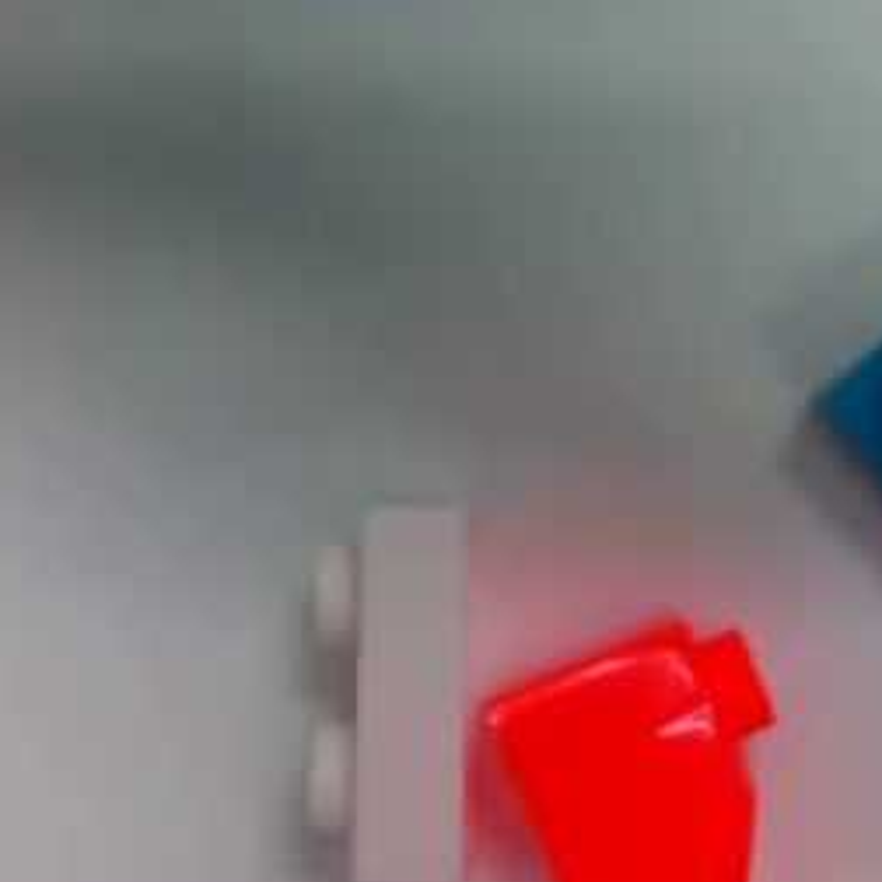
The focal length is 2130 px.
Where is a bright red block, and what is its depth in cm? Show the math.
Pixel: (621, 747)
Edge pixels: (550, 871), (749, 785)
Apparent size = √((749 − 550)² + (871 − 785)²) = 217 px
Real size ≈ 1.8 cm
Depth = focal length × real size / apparent size = 2130 × 1.8 / 217 = 17.7 cm
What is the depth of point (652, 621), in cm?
19.3
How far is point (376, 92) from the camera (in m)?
0.200
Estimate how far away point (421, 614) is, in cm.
18.2
